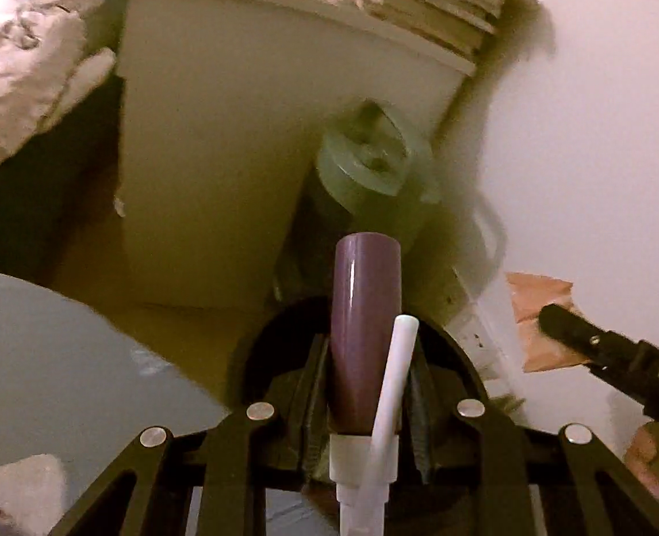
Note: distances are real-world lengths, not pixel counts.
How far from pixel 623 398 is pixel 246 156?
26.30 inches

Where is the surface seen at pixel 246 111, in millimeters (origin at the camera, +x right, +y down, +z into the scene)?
(-139, -249, 523)

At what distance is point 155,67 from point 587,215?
0.651 meters

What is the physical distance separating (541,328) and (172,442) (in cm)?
19.8

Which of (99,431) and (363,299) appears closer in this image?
(363,299)

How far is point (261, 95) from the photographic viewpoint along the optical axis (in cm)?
50.7

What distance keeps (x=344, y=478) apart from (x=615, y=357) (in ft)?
0.495

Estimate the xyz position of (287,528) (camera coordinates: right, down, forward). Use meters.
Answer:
(-0.028, 0.149, 0.163)

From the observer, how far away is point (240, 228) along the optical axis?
707 mm

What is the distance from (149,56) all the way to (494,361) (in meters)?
0.699

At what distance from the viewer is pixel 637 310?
28.8 cm

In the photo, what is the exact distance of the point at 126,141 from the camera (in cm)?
51.6

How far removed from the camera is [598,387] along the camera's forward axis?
12.71 inches

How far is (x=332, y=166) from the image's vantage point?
465mm

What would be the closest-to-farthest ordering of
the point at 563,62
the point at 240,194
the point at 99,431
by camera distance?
the point at 99,431 → the point at 563,62 → the point at 240,194

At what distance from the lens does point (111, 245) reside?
882 millimetres

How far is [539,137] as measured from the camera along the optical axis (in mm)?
434

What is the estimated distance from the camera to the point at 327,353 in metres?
0.109

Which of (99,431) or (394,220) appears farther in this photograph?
(394,220)

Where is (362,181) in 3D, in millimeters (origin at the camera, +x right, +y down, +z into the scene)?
(41, -110, 438)

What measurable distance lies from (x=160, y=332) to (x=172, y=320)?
0.048 metres

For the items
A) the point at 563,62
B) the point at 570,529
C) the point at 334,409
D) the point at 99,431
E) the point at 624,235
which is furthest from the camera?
the point at 563,62

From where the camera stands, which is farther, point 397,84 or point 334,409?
point 397,84
